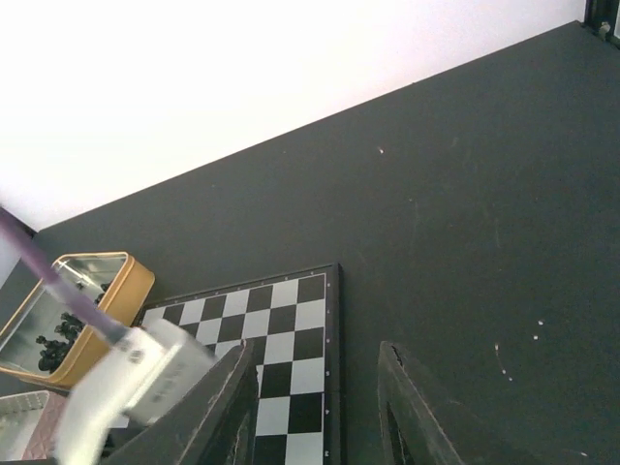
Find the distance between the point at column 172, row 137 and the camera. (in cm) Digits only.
71.2
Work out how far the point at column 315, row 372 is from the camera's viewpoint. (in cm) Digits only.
34.6
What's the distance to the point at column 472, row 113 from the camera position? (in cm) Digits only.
50.8
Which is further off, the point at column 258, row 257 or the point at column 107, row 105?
point at column 107, row 105
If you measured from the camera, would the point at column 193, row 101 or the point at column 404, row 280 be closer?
point at column 404, row 280
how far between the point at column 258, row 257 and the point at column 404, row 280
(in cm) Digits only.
19.9
